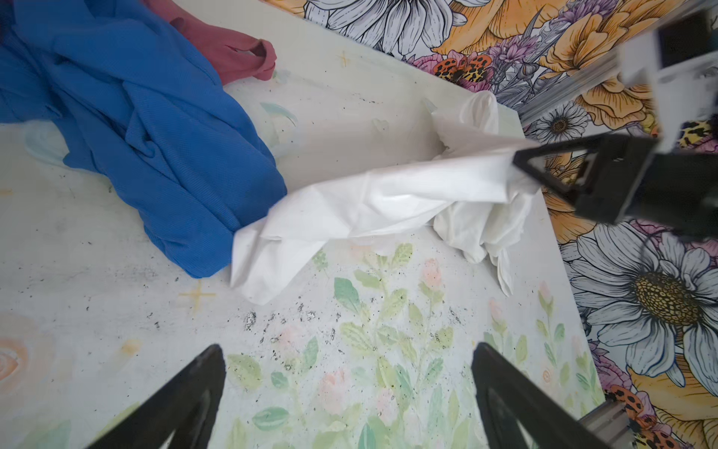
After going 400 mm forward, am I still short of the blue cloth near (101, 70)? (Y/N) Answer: N
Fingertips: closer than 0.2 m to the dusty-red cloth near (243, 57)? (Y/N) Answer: N
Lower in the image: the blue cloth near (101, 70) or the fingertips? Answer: The fingertips
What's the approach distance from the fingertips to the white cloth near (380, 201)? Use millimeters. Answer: 176 mm
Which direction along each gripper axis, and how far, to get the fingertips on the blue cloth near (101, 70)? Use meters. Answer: Left by 0.209 m, up by 0.095 m, forward by 0.184 m
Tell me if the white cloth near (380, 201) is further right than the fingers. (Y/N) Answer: Y
